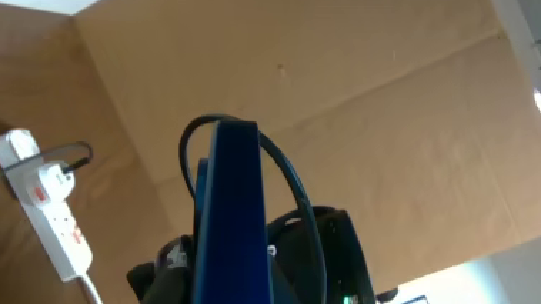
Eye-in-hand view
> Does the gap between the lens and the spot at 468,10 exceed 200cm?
no
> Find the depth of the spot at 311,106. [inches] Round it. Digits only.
37
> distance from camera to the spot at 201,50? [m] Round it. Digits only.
0.93
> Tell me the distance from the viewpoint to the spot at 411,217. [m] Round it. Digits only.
0.97
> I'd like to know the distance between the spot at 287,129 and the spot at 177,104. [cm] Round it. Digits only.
24
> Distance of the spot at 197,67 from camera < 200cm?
yes
